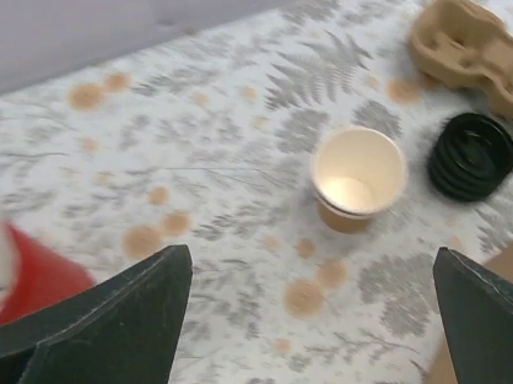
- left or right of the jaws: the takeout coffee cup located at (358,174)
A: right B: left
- A
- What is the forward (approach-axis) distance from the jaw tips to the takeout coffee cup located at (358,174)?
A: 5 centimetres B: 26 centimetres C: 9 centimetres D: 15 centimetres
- B
